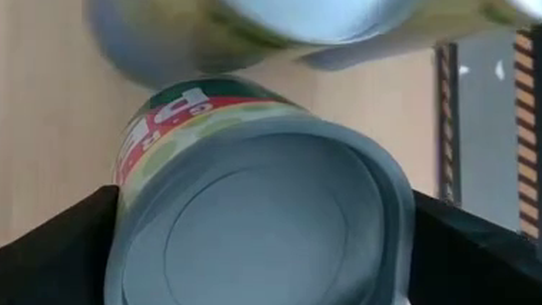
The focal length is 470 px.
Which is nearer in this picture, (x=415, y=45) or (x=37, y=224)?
(x=415, y=45)

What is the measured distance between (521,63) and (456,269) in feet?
5.786

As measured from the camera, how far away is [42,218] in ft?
0.642

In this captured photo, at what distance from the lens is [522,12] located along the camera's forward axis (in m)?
0.127

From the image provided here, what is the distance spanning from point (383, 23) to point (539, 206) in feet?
5.930

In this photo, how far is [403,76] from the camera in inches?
9.23

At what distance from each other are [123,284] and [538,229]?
184.9 cm

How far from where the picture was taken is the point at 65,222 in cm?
8.1

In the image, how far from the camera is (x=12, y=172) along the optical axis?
0.619 ft

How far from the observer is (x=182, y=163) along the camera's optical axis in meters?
0.082

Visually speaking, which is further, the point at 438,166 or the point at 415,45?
the point at 438,166

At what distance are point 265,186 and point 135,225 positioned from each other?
26 mm

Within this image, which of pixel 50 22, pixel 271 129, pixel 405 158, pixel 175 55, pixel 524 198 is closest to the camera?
pixel 271 129

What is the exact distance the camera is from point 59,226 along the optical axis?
0.257ft

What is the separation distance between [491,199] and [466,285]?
1628mm

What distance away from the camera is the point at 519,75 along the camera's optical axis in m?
1.624

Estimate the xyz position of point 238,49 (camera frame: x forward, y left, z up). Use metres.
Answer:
(0.126, 0.009, 0.028)

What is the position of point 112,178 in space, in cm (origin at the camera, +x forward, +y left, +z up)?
(18.9, 6.7, -1.1)

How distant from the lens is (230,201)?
91mm

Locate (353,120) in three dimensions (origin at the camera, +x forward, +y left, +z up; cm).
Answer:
(22.0, -3.7, 1.5)

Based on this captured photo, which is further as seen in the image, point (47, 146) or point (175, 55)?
point (47, 146)

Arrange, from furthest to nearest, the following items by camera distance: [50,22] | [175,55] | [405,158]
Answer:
[405,158] > [50,22] > [175,55]
